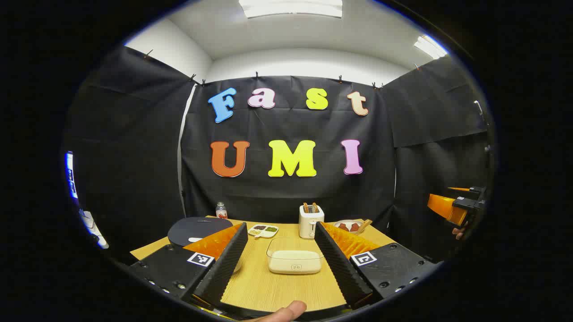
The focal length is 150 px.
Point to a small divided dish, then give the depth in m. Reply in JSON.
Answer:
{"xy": [263, 230], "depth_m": 0.713}

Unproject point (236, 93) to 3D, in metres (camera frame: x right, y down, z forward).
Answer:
(-0.418, -0.656, 1.017)

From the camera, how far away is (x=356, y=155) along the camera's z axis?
954 mm

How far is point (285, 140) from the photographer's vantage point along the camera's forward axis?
0.998 metres

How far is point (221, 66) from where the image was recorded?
3.965 feet

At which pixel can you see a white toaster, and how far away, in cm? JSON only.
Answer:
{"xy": [310, 220], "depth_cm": 60.0}

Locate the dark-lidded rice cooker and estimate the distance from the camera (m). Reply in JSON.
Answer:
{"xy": [197, 228], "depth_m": 0.332}

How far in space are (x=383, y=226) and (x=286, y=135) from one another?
1083 mm

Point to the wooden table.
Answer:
(277,290)

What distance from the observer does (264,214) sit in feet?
3.093

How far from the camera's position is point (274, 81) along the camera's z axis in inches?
40.22

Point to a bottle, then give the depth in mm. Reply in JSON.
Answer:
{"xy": [221, 210], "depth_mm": 697}

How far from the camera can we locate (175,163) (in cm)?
87.0

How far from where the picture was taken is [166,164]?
78.6 cm

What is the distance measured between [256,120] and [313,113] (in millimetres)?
428

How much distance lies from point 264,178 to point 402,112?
132.9 centimetres

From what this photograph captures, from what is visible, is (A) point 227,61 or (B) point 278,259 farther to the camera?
(A) point 227,61

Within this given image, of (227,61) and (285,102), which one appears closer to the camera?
(285,102)

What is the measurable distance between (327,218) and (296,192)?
13.01 inches

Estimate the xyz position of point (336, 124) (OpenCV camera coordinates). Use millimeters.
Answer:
(377, -325, 980)

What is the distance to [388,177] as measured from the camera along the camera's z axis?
851 millimetres
